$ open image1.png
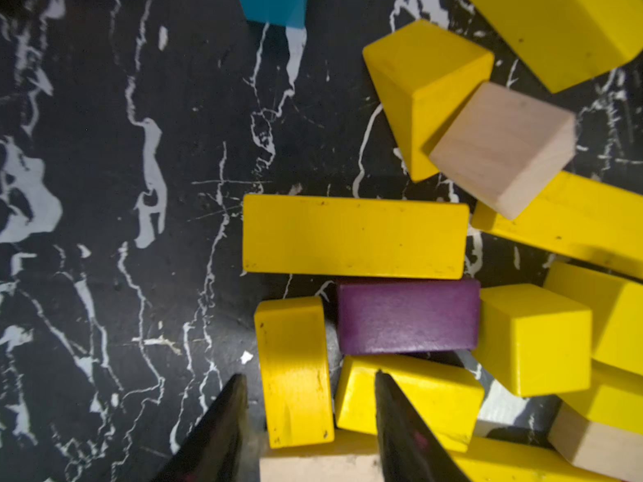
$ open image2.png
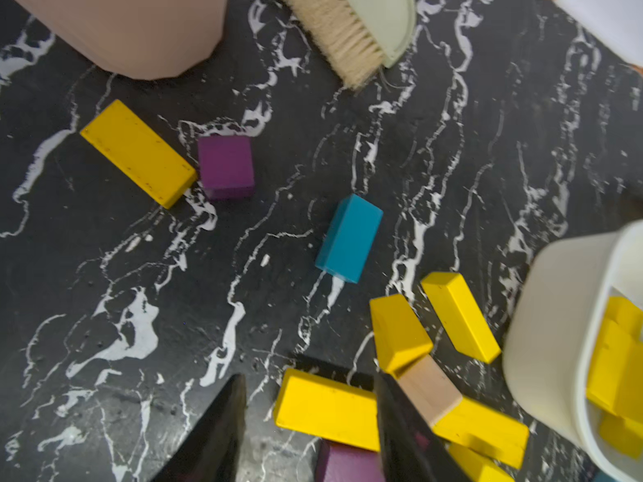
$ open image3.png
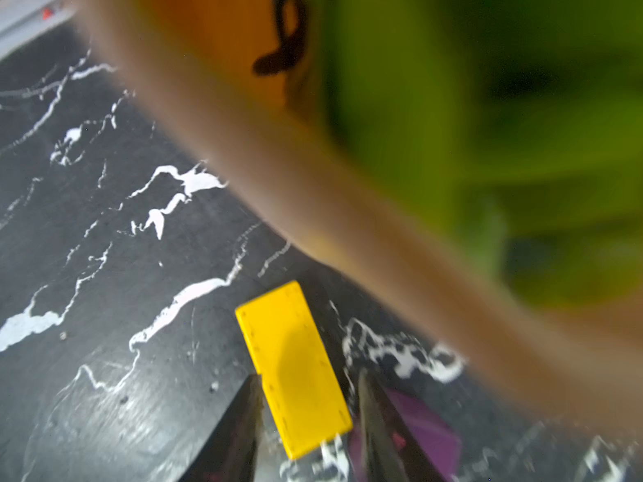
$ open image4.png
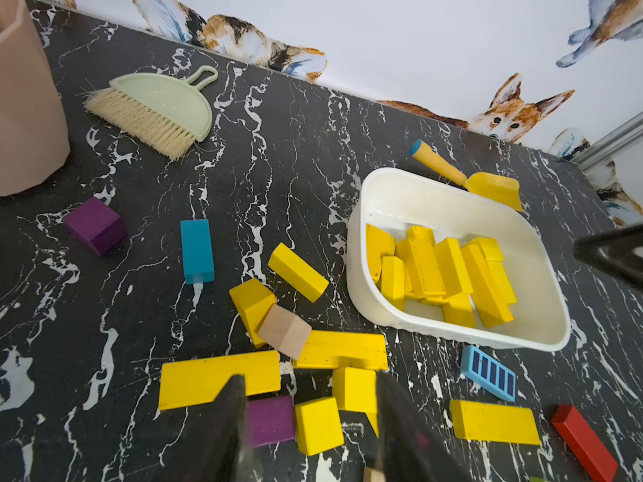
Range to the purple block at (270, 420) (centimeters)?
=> 21.5
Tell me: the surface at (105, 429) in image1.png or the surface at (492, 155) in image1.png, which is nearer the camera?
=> surface at (492, 155) in image1.png
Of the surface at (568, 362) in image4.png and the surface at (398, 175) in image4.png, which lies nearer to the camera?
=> surface at (398, 175) in image4.png
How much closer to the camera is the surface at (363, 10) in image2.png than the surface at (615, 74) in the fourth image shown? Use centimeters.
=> 28.1
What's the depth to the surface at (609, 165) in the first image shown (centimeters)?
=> 12.6
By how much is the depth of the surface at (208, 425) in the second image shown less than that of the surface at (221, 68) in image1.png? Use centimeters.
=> 4.5
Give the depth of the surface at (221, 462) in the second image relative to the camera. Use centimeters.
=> 6.3
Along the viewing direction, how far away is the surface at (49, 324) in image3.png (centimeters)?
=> 11.8
